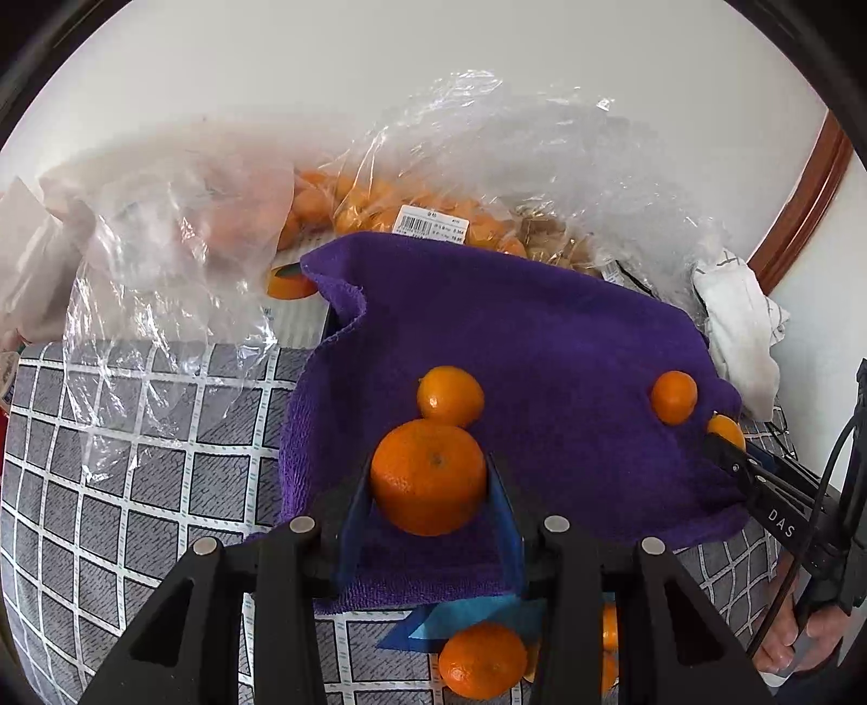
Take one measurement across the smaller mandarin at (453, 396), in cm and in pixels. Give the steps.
Actual span ≈ 3.4 cm
Edges: (418, 389), (484, 403)
Apparent span = √((484 − 418)² + (403 − 389)²) = 67 px
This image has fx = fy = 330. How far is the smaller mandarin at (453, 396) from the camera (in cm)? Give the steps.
Distance from the camera = focal length × actual span ÷ apparent span = 330 × 3.4 ÷ 67 = 16.7 cm
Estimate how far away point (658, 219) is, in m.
0.275
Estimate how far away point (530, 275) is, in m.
0.234
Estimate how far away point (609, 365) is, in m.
0.234
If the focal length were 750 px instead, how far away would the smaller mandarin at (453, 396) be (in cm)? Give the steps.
Distance from the camera = focal length × actual span ÷ apparent span = 750 × 3.4 ÷ 67 = 38.1 cm
